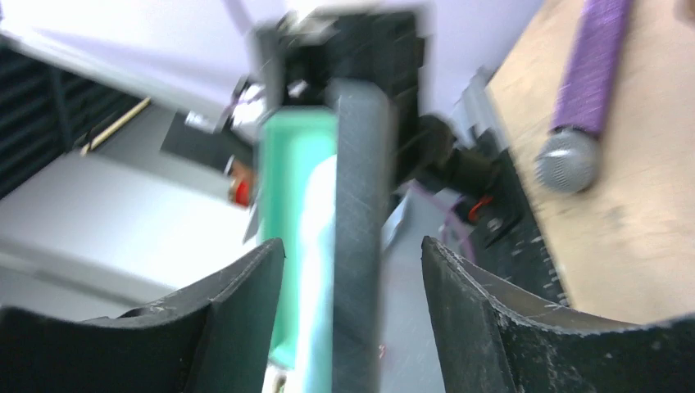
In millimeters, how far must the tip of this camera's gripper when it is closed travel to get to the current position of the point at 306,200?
69

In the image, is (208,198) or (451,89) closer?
(451,89)

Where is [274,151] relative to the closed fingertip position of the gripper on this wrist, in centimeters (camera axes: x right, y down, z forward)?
(-4.6, -5.6, 6.4)

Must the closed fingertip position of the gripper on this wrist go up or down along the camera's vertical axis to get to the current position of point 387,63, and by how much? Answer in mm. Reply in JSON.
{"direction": "up", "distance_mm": 109}

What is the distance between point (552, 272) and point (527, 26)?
479 mm

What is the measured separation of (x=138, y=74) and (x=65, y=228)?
2467 mm

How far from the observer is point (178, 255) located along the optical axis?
2647 mm

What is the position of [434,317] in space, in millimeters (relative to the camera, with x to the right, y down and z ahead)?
(28, 41, 125)

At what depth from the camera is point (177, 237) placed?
274.6 cm

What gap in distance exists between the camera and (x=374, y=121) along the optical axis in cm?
11.2

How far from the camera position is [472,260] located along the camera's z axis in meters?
0.47

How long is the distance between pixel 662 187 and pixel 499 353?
28.1 centimetres

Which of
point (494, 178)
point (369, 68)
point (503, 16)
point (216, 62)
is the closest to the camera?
point (369, 68)

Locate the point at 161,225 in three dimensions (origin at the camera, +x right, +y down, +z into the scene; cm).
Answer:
(-150.7, 18.8, 276.1)

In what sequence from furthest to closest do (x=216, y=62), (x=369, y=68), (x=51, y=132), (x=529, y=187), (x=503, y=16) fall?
(x=51, y=132), (x=216, y=62), (x=503, y=16), (x=529, y=187), (x=369, y=68)

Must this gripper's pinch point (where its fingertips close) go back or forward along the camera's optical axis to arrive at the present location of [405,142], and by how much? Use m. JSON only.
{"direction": "forward", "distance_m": 0.092}

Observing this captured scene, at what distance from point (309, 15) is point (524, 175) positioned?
1.062 ft

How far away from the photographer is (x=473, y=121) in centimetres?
62.8

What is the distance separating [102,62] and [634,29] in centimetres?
89.8

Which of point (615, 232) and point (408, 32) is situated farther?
point (615, 232)

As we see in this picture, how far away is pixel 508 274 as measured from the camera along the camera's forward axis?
1.289 ft

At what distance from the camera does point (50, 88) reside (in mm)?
2667

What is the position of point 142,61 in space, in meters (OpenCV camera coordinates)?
(-0.438, -0.289, 0.727)

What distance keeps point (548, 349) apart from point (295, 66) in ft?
0.80

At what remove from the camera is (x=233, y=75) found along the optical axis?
728mm

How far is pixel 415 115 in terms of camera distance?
23.5 centimetres

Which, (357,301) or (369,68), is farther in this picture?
(369,68)
